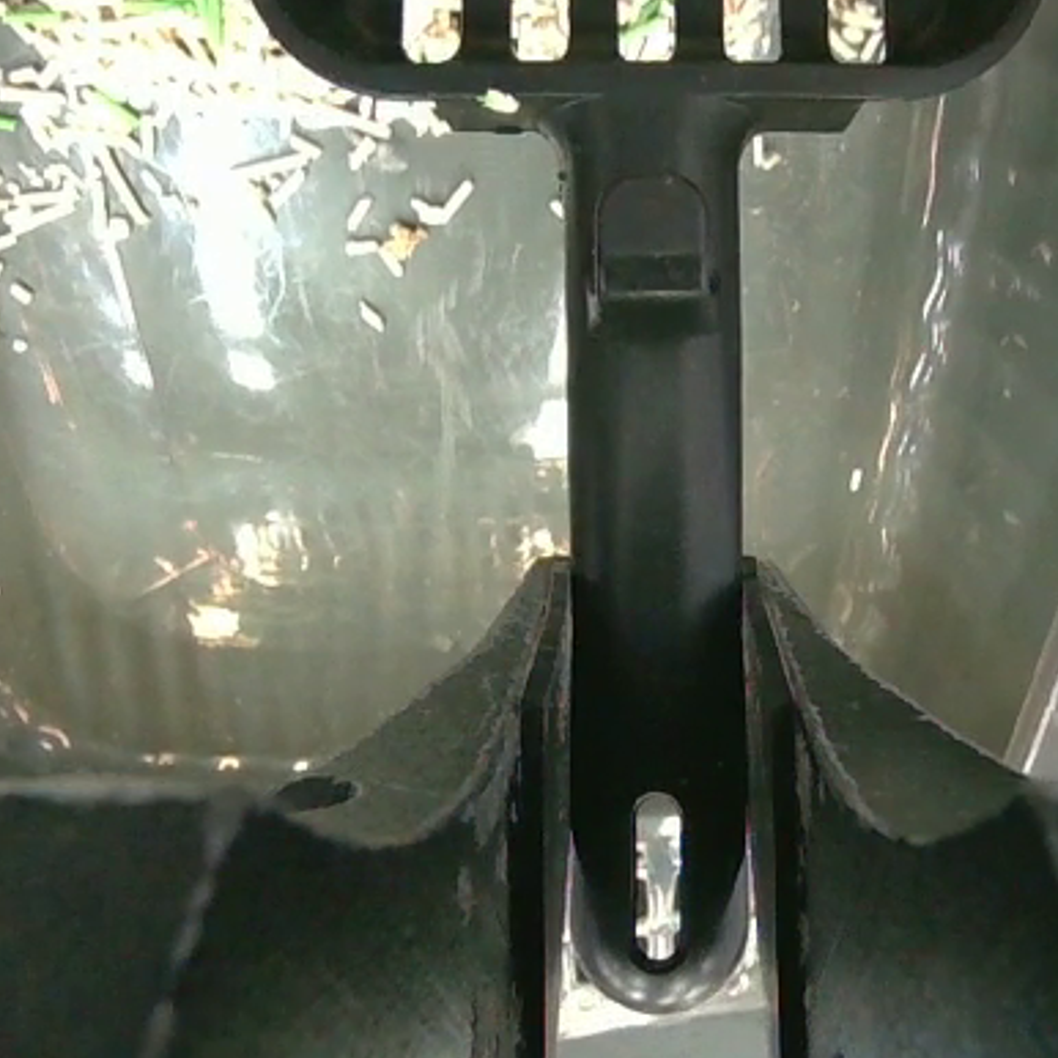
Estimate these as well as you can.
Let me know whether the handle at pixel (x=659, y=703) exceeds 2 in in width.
No
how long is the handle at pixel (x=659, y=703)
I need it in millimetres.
Looks like 108 mm.
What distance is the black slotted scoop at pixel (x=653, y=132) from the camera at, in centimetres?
It's about 13.2 cm away.
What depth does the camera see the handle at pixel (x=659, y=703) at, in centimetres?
Maybe 12.7 cm.
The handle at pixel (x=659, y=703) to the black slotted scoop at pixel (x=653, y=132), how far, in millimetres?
roughly 69 mm
